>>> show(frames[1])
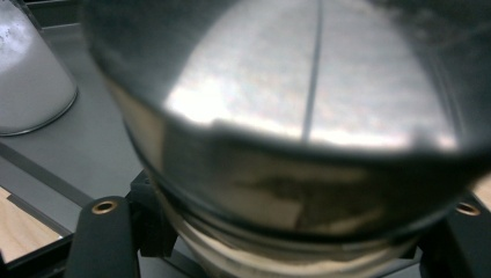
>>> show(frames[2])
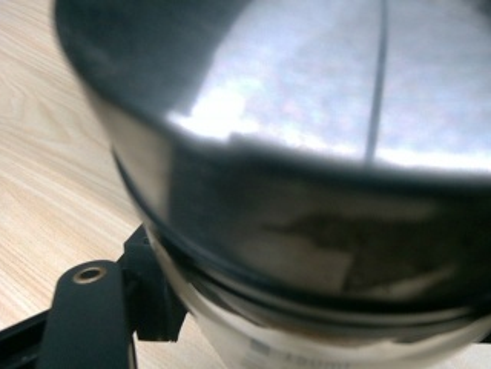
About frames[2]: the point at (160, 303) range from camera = 7.4 cm
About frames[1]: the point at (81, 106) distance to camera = 20.2 cm
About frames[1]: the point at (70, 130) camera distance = 18.8 cm
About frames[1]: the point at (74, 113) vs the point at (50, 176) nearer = The point at (50, 176)
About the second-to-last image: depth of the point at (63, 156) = 17.5 cm
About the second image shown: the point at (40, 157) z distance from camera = 25.8 cm
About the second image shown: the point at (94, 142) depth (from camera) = 27.0 cm
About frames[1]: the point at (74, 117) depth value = 19.5 cm
